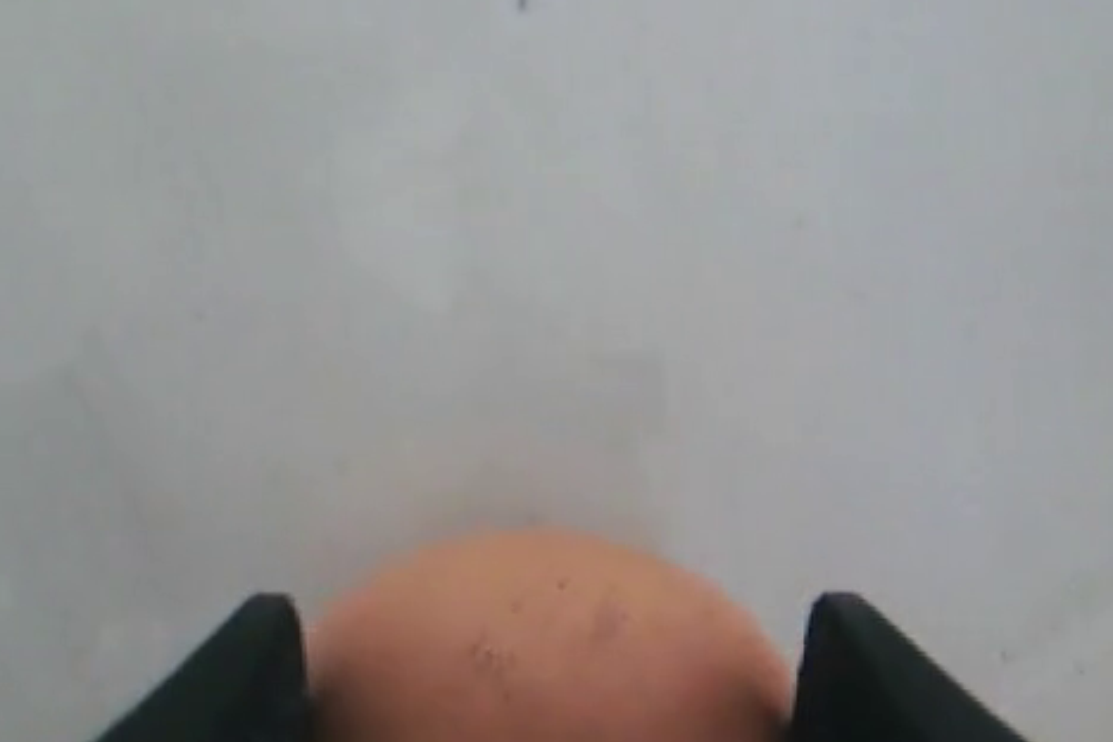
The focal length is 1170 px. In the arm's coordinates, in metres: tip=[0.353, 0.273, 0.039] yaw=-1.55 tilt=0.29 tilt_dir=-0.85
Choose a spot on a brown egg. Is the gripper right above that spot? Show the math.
Brown egg: pixel (548, 733)
Where the gripper would land: (557, 678)
Gap right in the picture ≈ -0.003 m
Gap up in the picture ≈ 0.000 m
Picture right, in the arm's axes = (cos(yaw), sin(yaw)) = (cos(-1.55), sin(-1.55)) = (0.021, -1.000)
Picture up, in the arm's axes = (-sin(yaw), cos(yaw)) = (1.000, 0.021)
Move = gap right × picture right + gap up × picture up = -0.003 × (0.021, -1.000) + 0.000 × (1.000, 0.021) = (0.000, 0.003) m
Target = tip + move = (0.353, 0.273) + (0.000, 0.003) = (0.353, 0.276) m
Distance to move = √(0.000² + 0.003²) = 0.003 m
Lined up (within 0.02 m)? 0.003 < 0.02, so yes
